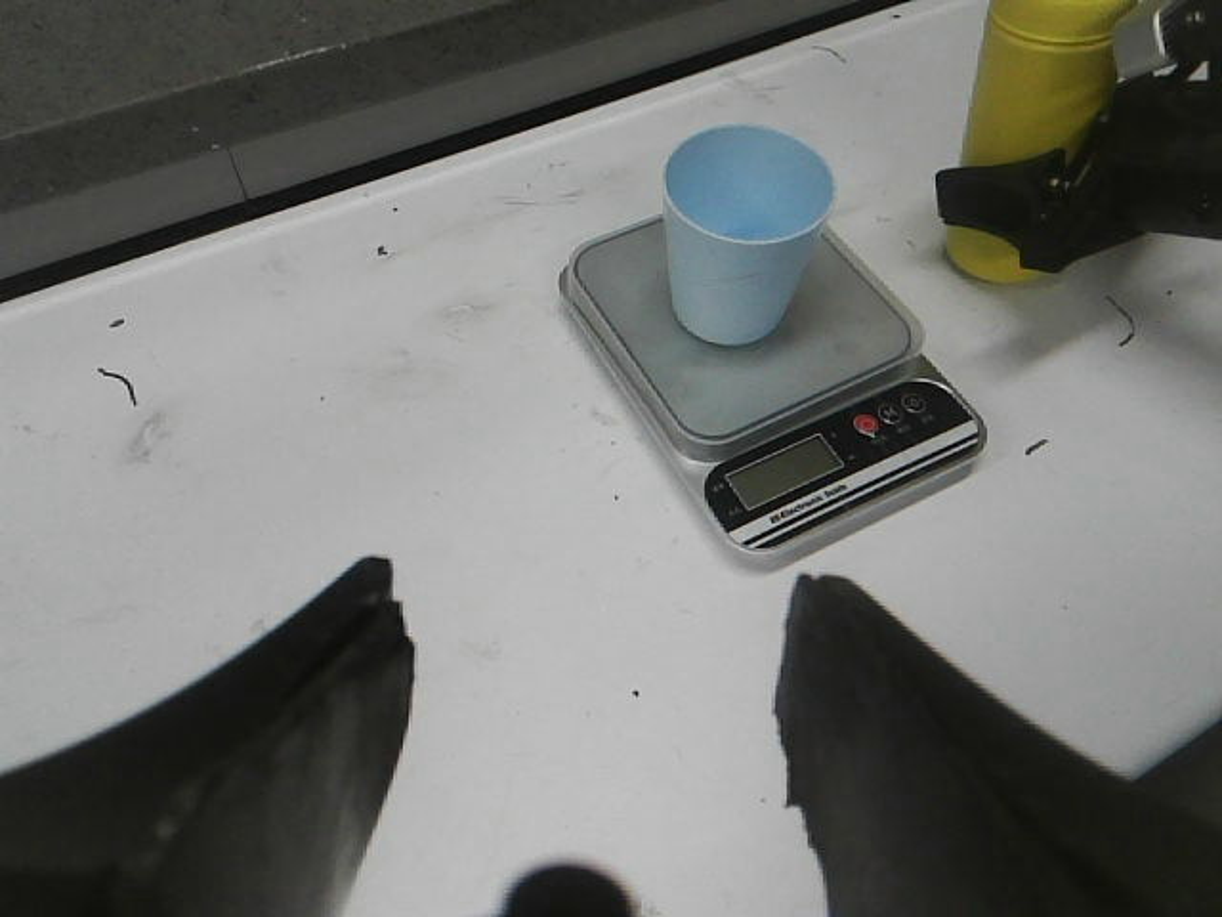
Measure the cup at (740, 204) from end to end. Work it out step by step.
Physical span ≈ 10.0 cm
Edges: (690, 332), (771, 128)
Span in the image = √((771 - 690)² + (332 - 128)²) = 219 px
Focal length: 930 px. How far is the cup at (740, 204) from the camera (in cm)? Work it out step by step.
Distance from the camera = focal length × physical span / span in the image = 930 × 10.0 / 219 = 42.5 cm
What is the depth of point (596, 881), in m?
0.35
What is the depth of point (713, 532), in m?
0.44
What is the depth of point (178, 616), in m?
0.42
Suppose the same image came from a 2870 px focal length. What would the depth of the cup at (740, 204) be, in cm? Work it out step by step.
Distance from the camera = focal length × physical span / span in the image = 2870 × 10.0 / 219 = 131.1 cm
